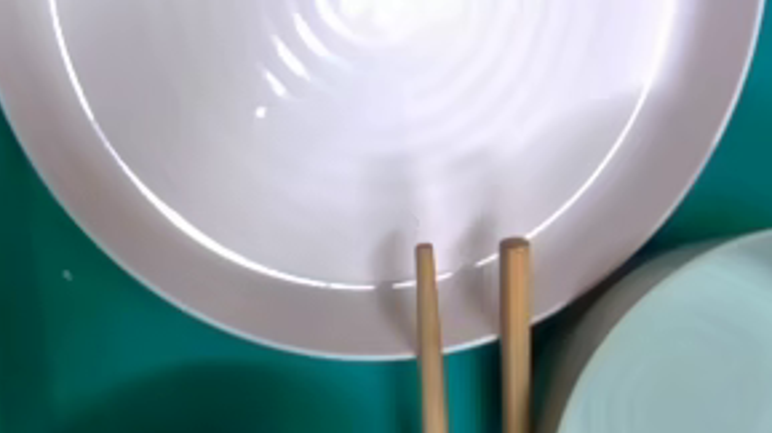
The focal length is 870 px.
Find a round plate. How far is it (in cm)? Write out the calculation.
Position in the image: (356, 52)
Opposite edges: (1, 100), (735, 100)
Apparent size = 735 - 1 = 734 px
True size ≈ 17.5 cm
Distance = focal length · true size / apparent size = 870 · 17.5 / 734 = 20.7 cm
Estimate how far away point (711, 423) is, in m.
0.262
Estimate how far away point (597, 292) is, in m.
0.237
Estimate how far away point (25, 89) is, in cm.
18.9
